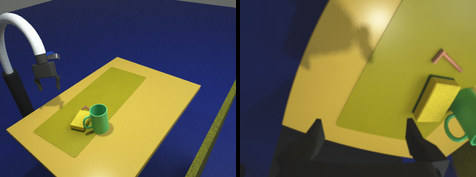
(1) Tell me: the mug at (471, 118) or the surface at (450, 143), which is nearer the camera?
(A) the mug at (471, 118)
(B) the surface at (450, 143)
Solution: (A) the mug at (471, 118)
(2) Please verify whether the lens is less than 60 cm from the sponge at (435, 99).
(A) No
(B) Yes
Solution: (B) Yes
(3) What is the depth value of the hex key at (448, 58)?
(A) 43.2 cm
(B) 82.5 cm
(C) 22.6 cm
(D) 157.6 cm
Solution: (C) 22.6 cm
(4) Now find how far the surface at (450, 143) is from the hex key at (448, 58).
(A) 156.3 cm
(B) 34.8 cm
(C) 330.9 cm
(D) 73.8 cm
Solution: (B) 34.8 cm
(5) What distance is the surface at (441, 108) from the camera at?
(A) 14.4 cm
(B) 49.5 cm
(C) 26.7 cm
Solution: (C) 26.7 cm
